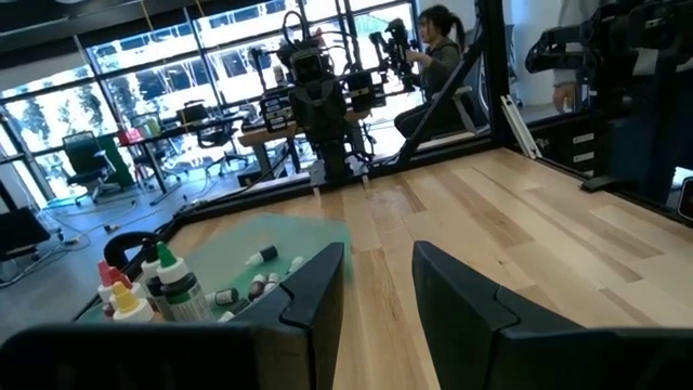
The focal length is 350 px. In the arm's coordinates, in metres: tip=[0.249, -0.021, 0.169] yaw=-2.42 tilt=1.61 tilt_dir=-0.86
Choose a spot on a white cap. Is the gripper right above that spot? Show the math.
White cap: at (174, 272)
Where the gripper would land: below the image
Gap right in the image ~ -0.208 m
Gap up in the image ~ 0.211 m
Image right, in the arm's axes = (cos(yaw), sin(yaw)) = (cos(-2.42), sin(-2.42)) = (-0.751, -0.661)
Image up, in the arm's axes = (-sin(yaw), cos(yaw)) = (0.661, -0.751)
Move = gap right * image right + gap up * image up = -0.208 * (-0.751, -0.661) + 0.211 * (0.661, -0.751) = (0.296, -0.021) m
Target = tip + move = (0.249, -0.021) + (0.296, -0.021) = (0.545, -0.042) m
Distance to move = sqrt(0.296**2 + (-0.021)**2) = 0.297 m
Lined up (within 0.02 m)? 0.297 >= 0.02, so no
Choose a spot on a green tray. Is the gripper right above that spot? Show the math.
Green tray: at (299, 236)
Where the gripper would land: below the image
Gap right in the image ~ -0.109 m
Gap up in the image ~ 0.349 m
Image right, in the arm's axes = (cos(yaw), sin(yaw)) = (cos(-2.42), sin(-2.42)) = (-0.751, -0.661)
Image up, in the arm's axes = (-sin(yaw), cos(yaw)) = (0.661, -0.751)
Move = gap right * image right + gap up * image up = -0.109 * (-0.751, -0.661) + 0.349 * (0.661, -0.751) = (0.313, -0.190) m
Target = tip + move = (0.249, -0.021) + (0.313, -0.190) = (0.562, -0.211) m
Distance to move = sqrt(0.313**2 + (-0.190)**2) = 0.366 m
Lined up (within 0.02 m)? 0.366 >= 0.02, so no
